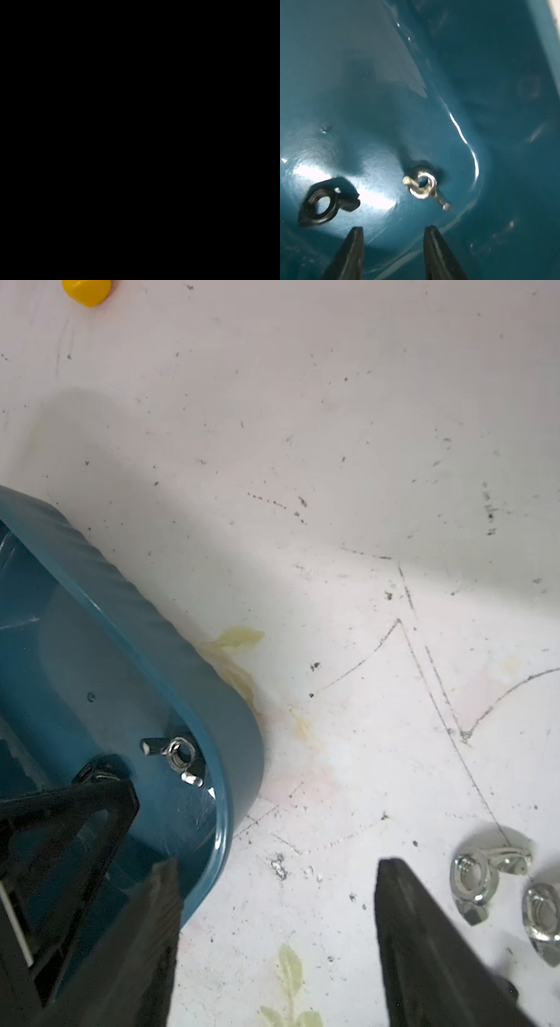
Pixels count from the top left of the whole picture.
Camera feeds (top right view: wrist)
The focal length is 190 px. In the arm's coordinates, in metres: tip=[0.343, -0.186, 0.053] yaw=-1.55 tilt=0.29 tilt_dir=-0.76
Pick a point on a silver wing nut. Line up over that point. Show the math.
Silver wing nut: at (423, 186)
Spot straight below the gripper: (383, 196)
Offset right in the picture ≈ 0.027 m
Offset up in the picture ≈ 0.006 m
Picture right, in the arm's axes = (cos(yaw), sin(yaw)) = (cos(-1.55), sin(-1.55)) = (0.021, -1.000)
Picture up, in the arm's axes = (-sin(yaw), cos(yaw)) = (1.000, 0.021)
Move = offset right · picture right + offset up · picture up = 0.027 · (0.021, -1.000) + 0.006 · (1.000, 0.021) = (0.007, -0.027) m
New position = tip + move = (0.343, -0.186) + (0.007, -0.027) = (0.350, -0.213) m
Distance to move = √(0.007² + (-0.027)²) = 0.028 m
Lined up to begin with (within 0.02 m)? 0.028 ≥ 0.02, so no
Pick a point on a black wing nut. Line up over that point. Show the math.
Black wing nut: at (325, 206)
Spot straight below the gripper: (383, 196)
Offset right in the picture ≈ -0.039 m
Offset up in the picture ≈ -0.001 m
Picture right, in the arm's axes = (cos(yaw), sin(yaw)) = (cos(-1.55), sin(-1.55)) = (0.021, -1.000)
Picture up, in the arm's axes = (-sin(yaw), cos(yaw)) = (1.000, 0.021)
Move = offset right · picture right + offset up · picture up = -0.039 · (0.021, -1.000) + (-0.001) · (1.000, 0.021) = (-0.002, 0.039) m
New position = tip + move = (0.343, -0.186) + (-0.002, 0.039) = (0.341, -0.147) m
Distance to move = √((-0.002)² + 0.039²) = 0.039 m
Lined up to begin with (within 0.02 m)? 0.039 ≥ 0.02, so no
